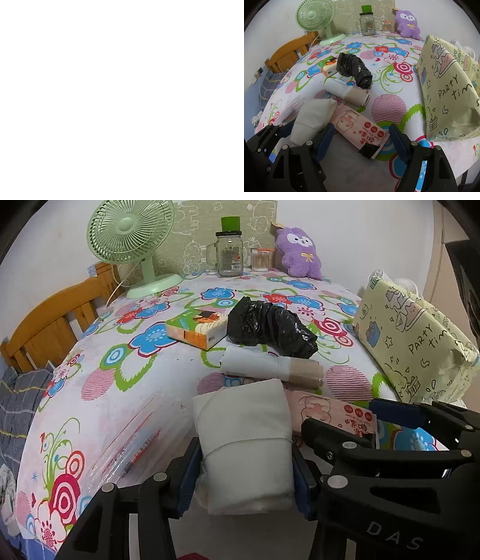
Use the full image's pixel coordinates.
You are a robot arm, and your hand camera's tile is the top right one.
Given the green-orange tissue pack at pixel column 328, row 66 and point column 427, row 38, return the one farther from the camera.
the green-orange tissue pack at pixel column 328, row 66

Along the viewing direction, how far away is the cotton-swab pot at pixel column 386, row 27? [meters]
0.384 meters

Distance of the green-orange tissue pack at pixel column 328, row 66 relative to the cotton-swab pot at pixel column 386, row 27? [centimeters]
45.5 centimeters

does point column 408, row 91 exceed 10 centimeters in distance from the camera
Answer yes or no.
yes

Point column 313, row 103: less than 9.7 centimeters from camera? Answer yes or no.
no

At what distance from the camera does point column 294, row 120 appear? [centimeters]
12.1 centimeters

